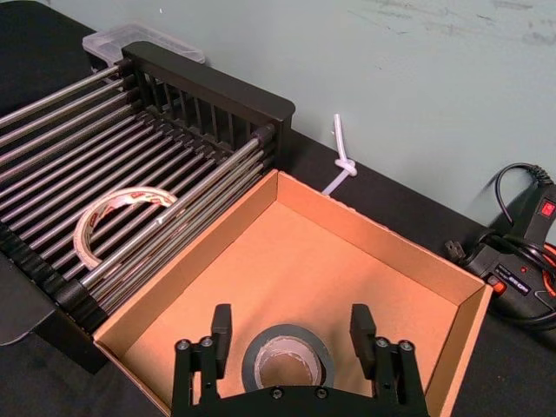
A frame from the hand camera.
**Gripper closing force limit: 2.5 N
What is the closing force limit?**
2.5 N

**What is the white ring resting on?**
The metal bars of the rack

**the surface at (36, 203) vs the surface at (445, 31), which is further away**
the surface at (36, 203)

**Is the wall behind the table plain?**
Yes, the wall is a plain pale grey-green with a few scuffs.

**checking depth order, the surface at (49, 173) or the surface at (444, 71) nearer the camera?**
the surface at (444, 71)

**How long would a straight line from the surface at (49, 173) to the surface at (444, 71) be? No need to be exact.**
approx. 39 cm

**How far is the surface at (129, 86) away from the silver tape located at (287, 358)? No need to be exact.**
approx. 33 cm

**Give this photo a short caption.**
Gripper above a cardboard box beside a dish rack

